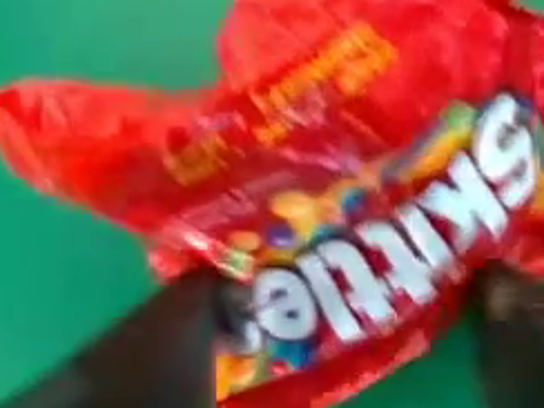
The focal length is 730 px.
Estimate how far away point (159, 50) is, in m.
0.120
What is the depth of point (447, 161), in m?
0.092
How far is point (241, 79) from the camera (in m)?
0.091
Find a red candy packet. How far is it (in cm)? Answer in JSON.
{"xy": [382, 157], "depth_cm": 9.2}
